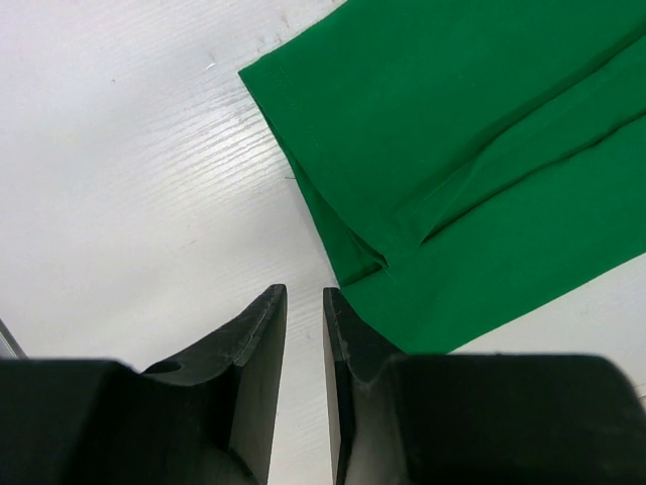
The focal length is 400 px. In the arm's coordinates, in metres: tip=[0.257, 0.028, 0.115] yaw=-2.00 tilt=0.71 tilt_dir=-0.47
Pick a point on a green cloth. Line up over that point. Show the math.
Green cloth: at (460, 138)
Going straight down, the gripper lands at: (304, 247)
Error right in the image ≈ 0.092 m
Error up in the image ≈ 0.068 m
Image right, in the arm's axes = (cos(yaw), sin(yaw)) = (cos(-2.00), sin(-2.00)) = (-0.416, -0.909)
Image up, in the arm's axes = (-sin(yaw), cos(yaw)) = (0.909, -0.416)
Move = error right × image right + error up × image up = 0.092 × (-0.416, -0.909) + 0.068 × (0.909, -0.416) = (0.024, -0.112) m
New position = tip + move = (0.257, 0.028) + (0.024, -0.112) = (0.281, -0.084) m
Distance to move = √(0.024² + (-0.112)²) = 0.115 m
Lined up to begin with (within 0.02 m)? 0.115 ≥ 0.02, so no
